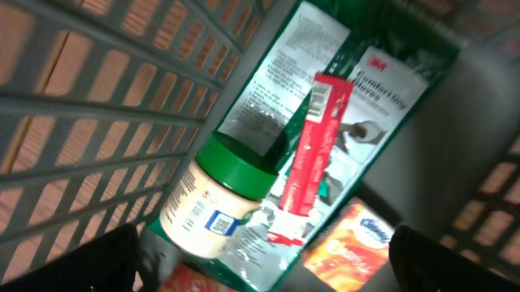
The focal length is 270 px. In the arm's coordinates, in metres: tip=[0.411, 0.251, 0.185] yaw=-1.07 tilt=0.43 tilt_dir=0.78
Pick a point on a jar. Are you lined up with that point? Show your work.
Jar: pixel (228, 178)
Where the gripper would land: (281, 176)
Offset right in the picture ≈ -0.033 m
Offset up in the picture ≈ 0.006 m
Picture right, in the arm's axes = (cos(yaw), sin(yaw)) = (cos(-1.07), sin(-1.07)) = (0.480, -0.877)
Picture up, in the arm's axes = (-sin(yaw), cos(yaw)) = (0.877, 0.480)
Move = offset right * picture right + offset up * picture up = -0.033 * (0.480, -0.877) + 0.006 * (0.877, 0.480) = (-0.011, 0.032) m
Target = tip + move = (0.411, 0.251) + (-0.011, 0.032) = (0.400, 0.283) m
Distance to move = sqrt((-0.011)^2 + 0.032^2) = 0.034 m
Lined up (within 0.02 m)? 0.034 >= 0.02, so no
